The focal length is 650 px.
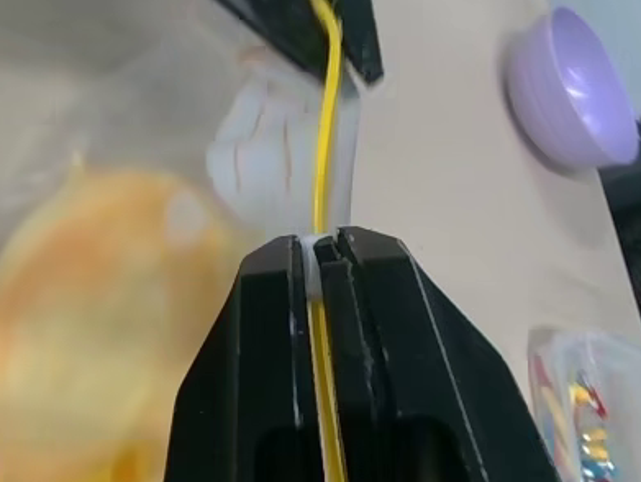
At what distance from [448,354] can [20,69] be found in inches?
8.13

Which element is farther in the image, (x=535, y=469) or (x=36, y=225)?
(x=36, y=225)

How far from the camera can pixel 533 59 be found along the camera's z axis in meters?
0.466

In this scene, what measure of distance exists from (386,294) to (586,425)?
39.3 centimetres

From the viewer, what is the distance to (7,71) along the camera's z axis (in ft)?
0.707

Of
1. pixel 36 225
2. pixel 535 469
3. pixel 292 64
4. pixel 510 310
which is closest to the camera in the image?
pixel 535 469

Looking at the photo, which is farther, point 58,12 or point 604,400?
point 604,400

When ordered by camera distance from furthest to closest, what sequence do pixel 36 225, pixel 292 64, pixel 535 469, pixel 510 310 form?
pixel 510 310
pixel 36 225
pixel 292 64
pixel 535 469

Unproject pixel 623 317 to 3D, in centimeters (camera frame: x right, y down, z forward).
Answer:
(24.3, 6.0, 54.3)

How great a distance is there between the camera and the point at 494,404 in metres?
0.067

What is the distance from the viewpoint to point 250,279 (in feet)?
0.262

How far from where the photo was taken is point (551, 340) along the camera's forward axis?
0.435 metres

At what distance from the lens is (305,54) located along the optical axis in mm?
136

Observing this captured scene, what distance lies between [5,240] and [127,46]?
100 millimetres

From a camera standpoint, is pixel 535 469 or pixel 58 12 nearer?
pixel 535 469

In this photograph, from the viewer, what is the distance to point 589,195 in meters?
0.572

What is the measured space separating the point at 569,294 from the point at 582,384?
0.257 feet

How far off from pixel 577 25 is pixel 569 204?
140 millimetres

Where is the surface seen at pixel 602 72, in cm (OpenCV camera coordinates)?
(21.7, -13.1, 50.8)

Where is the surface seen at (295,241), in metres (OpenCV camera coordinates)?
(-0.004, 0.000, 0.093)

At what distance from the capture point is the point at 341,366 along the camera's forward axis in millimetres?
70

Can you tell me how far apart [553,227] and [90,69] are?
37.6 centimetres

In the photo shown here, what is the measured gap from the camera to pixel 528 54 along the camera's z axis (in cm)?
47.2
